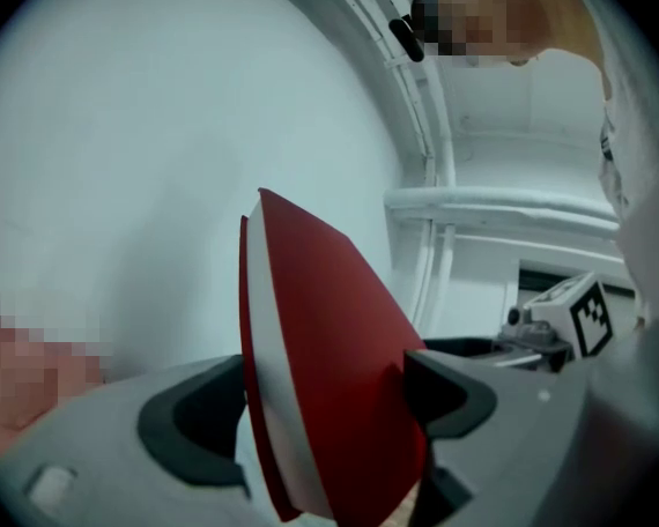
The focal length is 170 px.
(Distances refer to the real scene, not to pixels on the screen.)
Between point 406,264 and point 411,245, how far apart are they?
206mm

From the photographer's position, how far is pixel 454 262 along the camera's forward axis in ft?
4.691

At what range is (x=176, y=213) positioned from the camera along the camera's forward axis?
38.4 centimetres

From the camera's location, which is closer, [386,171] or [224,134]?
[224,134]

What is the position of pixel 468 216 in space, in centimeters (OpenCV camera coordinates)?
(109.2, -37.6, 114.7)

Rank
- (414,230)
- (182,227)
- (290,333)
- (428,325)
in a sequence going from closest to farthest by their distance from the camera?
(290,333) → (182,227) → (428,325) → (414,230)

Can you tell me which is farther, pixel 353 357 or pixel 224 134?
pixel 224 134

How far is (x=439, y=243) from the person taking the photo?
1.476m

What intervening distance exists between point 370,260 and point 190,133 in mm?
1260

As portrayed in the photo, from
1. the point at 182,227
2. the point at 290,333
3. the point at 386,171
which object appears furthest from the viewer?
the point at 386,171

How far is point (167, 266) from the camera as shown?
378 millimetres

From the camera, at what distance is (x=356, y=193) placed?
107.6 cm

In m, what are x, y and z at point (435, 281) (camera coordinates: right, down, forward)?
(0.928, 0.150, 1.394)

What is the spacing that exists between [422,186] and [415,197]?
58.6 centimetres

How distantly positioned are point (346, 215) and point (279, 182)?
1.568ft

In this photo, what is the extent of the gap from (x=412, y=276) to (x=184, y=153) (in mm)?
1835

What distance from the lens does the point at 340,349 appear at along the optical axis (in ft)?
0.247

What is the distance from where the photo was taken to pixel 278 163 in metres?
0.623

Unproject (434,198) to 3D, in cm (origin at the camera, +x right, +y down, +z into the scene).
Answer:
(78.1, -49.2, 115.9)

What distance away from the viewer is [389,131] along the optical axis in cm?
142.9

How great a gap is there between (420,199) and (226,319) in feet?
4.764

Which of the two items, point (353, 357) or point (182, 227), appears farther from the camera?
point (182, 227)

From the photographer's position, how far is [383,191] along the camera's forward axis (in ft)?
4.562
